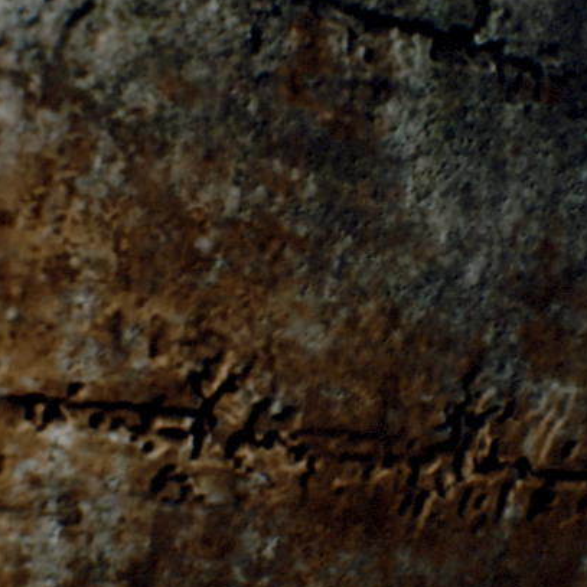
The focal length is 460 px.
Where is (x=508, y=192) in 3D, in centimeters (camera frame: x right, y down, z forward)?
(18, -9, 37)

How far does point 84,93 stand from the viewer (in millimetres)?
333

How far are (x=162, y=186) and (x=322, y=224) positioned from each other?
121 millimetres

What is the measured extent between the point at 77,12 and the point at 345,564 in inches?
18.8

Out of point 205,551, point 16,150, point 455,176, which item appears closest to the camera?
point 16,150

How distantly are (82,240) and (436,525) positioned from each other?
38 cm

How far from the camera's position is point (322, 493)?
40 centimetres

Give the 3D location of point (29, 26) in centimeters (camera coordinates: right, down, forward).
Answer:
(-18, -18, 32)

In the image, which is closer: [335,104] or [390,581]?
[335,104]

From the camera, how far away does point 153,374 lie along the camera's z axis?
0.37 meters

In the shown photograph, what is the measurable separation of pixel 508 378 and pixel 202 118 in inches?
13.1

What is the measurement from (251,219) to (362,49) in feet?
0.51

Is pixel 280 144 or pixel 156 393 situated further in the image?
pixel 156 393

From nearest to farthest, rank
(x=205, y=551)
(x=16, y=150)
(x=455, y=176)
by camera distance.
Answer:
(x=16, y=150) < (x=455, y=176) < (x=205, y=551)

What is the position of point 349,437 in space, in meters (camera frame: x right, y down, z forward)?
(0.05, 0.12, 0.39)

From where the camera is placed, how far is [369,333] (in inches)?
14.9

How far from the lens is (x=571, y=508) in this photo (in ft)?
1.38

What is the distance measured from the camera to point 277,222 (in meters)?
0.36

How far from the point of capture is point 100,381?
1.20 ft

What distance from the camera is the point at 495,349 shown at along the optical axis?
390 millimetres

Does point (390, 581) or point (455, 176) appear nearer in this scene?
point (455, 176)

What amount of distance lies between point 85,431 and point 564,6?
508 mm

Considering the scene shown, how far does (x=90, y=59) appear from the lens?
33 centimetres
